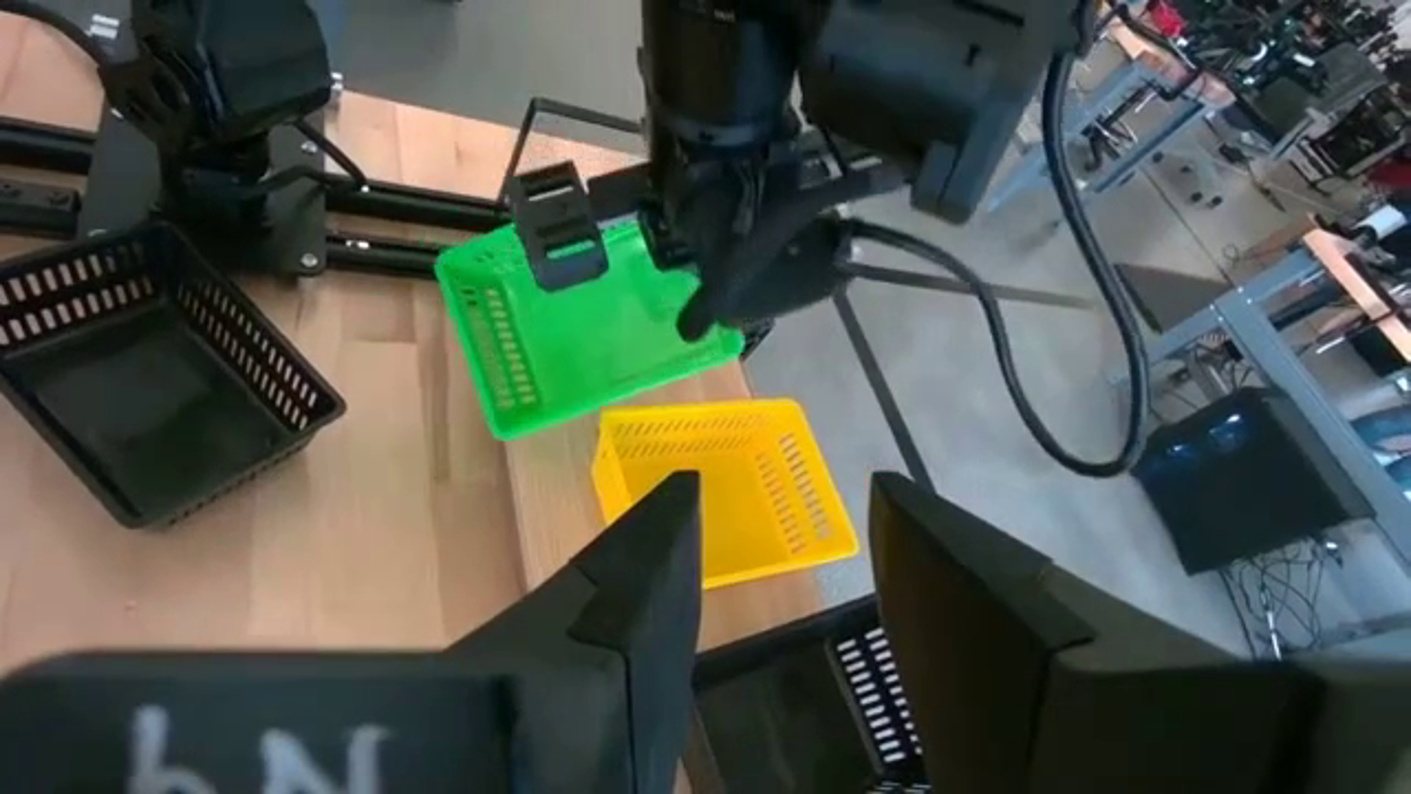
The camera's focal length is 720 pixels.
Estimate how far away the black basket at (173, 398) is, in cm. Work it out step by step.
Actual size ≈ 15.7 cm
Edge pixels: (43, 252), (248, 480)
Size in pixels = √((248 - 43)² + (480 - 252)²) = 307 px
Depth = focal length · actual size / size in pixels = 720 · 15.7 / 307 = 36.8 cm
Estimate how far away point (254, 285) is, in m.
0.469
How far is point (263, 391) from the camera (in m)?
0.420
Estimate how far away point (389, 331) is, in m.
0.499
